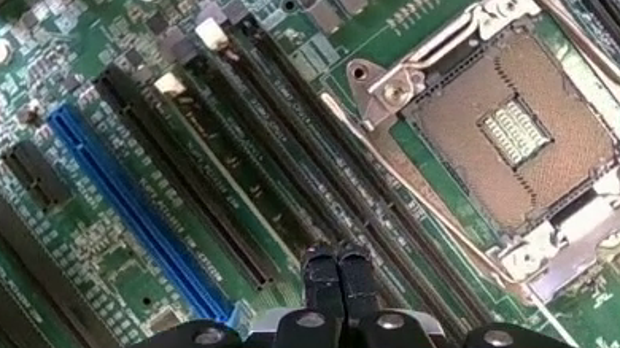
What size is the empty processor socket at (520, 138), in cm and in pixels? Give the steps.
Physical size ≈ 5.7 cm
Opposite edges: (461, 65), (570, 198)
Size in pixels = √((570 − 461)² + (198 − 65)²) = 172 px
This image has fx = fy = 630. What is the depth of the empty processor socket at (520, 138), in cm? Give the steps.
Distance from the camera = focal length × physical size ÷ size in pixels = 630 × 5.7 ÷ 172 = 20.9 cm
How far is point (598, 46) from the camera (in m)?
0.204
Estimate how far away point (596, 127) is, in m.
0.206
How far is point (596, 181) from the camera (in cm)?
20.5
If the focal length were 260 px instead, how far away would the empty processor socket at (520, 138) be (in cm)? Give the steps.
Distance from the camera = focal length × physical size ÷ size in pixels = 260 × 5.7 ÷ 172 = 8.6 cm
